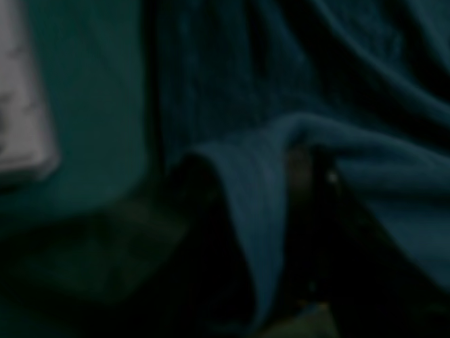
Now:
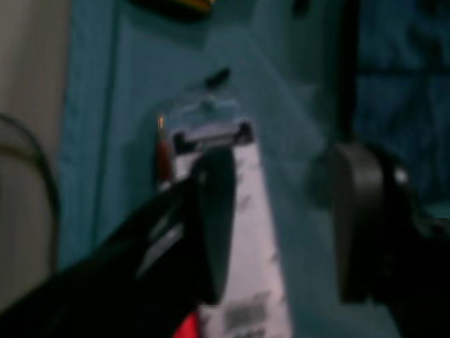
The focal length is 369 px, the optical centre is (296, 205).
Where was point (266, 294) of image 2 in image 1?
[4, 97]
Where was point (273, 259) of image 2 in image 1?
[15, 52]
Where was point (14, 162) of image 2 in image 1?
out of view
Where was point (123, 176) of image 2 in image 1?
out of view
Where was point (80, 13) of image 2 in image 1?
out of view
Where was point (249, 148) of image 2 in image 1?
out of view
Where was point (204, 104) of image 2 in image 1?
out of view
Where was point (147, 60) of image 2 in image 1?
out of view
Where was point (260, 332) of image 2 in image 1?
out of view
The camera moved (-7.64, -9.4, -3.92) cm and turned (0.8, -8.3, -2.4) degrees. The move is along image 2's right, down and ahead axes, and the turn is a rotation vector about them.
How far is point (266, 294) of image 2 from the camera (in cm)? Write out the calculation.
Same point in image 1: (4, 97)
Lens distortion: small
With the camera's turn undone = (4, 97) rotated by (-0.8, 8.3, 2.4) degrees = (87, 102)
Parallax in y = 102 − 294 = -192 px
Pixels from centre = 102 − 205 = -103 px
Depth = (focal length × move down − pixels from centre × move ahead) ÷ parallax = (369 × (-9.4) − (-103) × (-3.92)) ÷ (-192) = (-3468.6 − 403.76) ÷ (-192) = -3872.36 ÷ (-192) = 20.2 cm
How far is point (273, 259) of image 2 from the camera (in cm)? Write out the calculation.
Same point in image 1: (15, 52)
Lens distortion: small
With the camera's turn undone = (15, 52) rotated by (-0.8, 8.3, 2.4) degrees = (98, 62)
Parallax in y = 62 − 259 = -197 px
Pixels from centre = 62 − 205 = -143 px
Depth = (focal length × move down − pixels from centre × move ahead) ÷ parallax = (369 × (-9.4) − (-143) × (-3.92)) ÷ (-197) = (-3468.6 − 560.56) ÷ (-197) = -4029.16 ÷ (-197) = 20.5 cm
